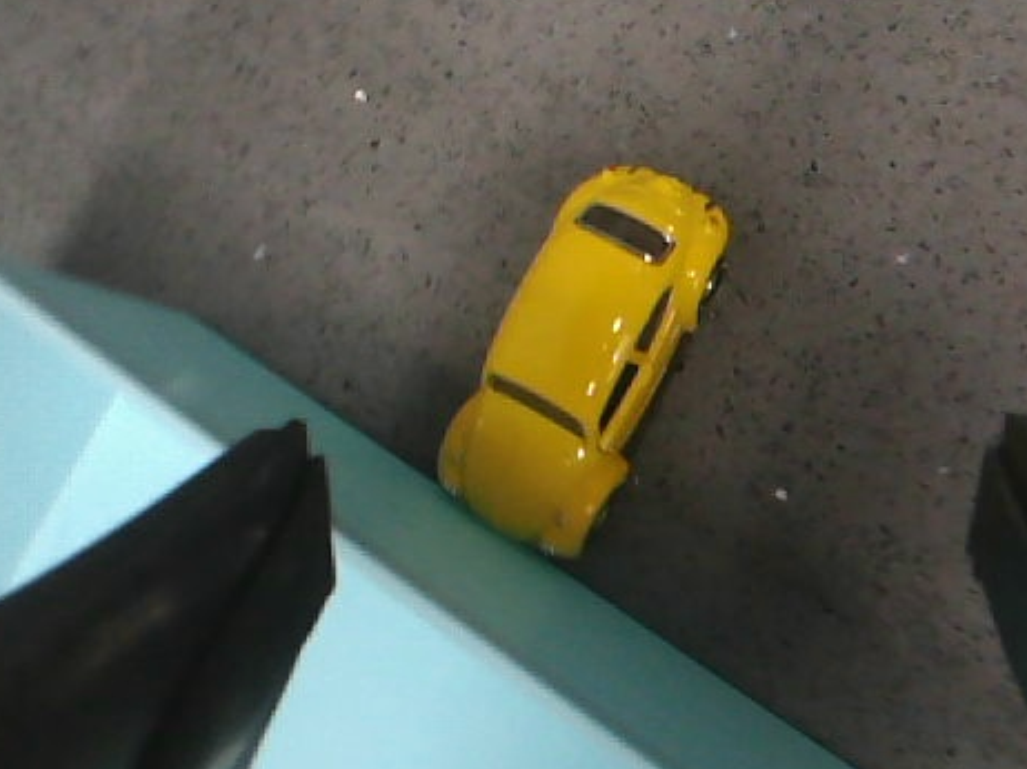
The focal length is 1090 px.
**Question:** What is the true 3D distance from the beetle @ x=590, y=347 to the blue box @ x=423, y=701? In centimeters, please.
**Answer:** ~11.5 centimeters

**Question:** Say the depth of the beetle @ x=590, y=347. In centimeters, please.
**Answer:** Around 27.4 centimeters.

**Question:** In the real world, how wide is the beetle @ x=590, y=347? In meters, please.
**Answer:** I'd say 0.047 meters.

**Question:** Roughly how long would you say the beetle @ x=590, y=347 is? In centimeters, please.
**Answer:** It measures roughly 10.6 centimeters.

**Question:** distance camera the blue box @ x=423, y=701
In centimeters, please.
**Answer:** Roughly 30.4 centimeters from the viewpoint.

